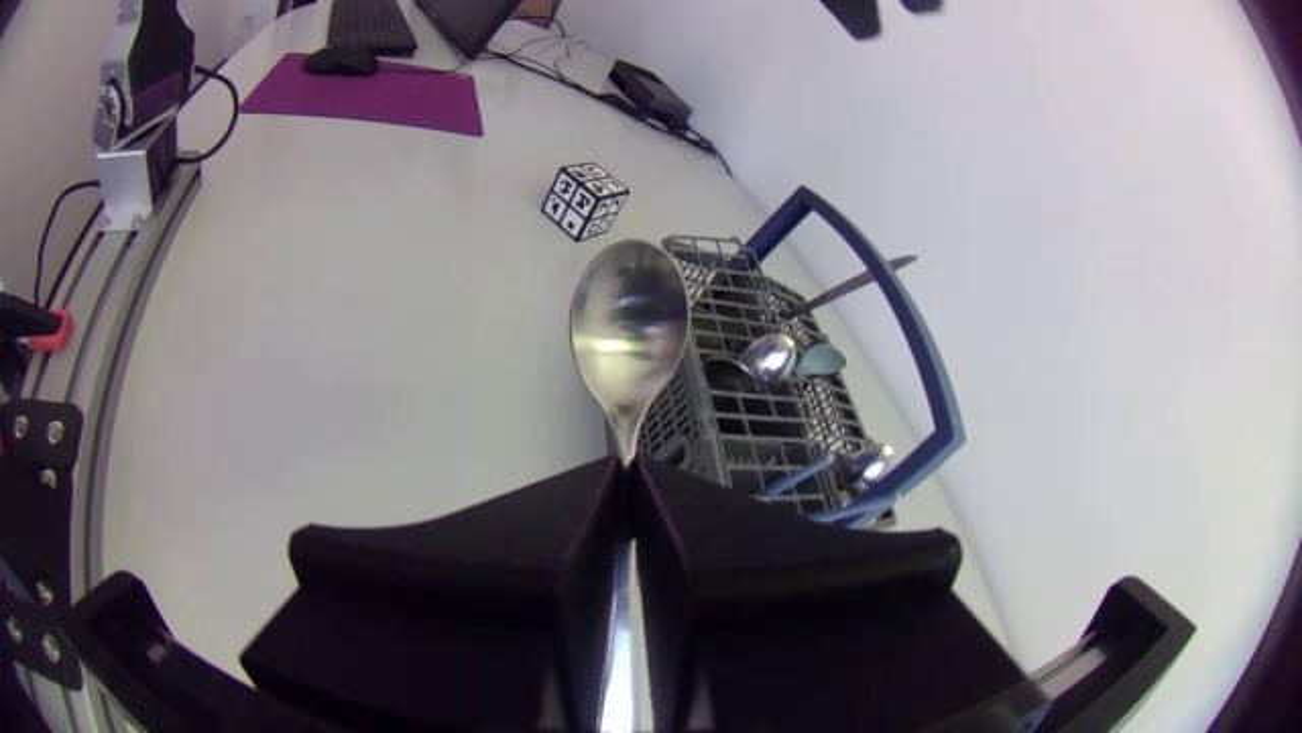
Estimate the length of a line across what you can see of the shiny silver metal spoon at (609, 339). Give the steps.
Real size ≈ 2.6 cm
Opposite edges: (569, 319), (673, 371)
Apparent size = √((673 − 569)² + (371 − 319)²) = 116 px
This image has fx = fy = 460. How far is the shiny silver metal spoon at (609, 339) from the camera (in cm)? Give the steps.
Depth = focal length × real size / apparent size = 460 × 2.6 / 116 = 10.3 cm
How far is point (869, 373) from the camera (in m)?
0.645
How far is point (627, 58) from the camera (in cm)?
126.3
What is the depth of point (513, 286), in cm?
40.3
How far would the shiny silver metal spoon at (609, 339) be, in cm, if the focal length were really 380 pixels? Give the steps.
Depth = focal length × real size / apparent size = 380 × 2.6 / 116 = 8.5 cm
